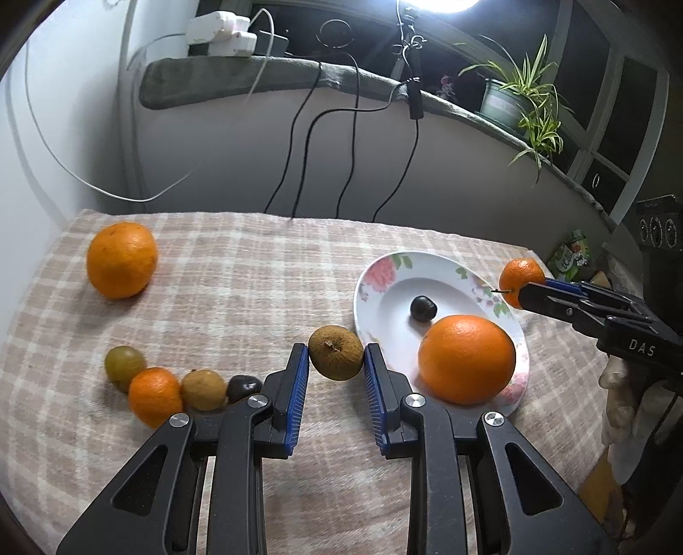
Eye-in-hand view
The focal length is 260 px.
The camera sees the green fruit at (124, 363) at a depth of 4.7in.
From the viewpoint of this photo, the dark plum at (423, 308) is 8.7in away.
The mandarin at (154, 395) lies at roughly 4.4in from the camera.
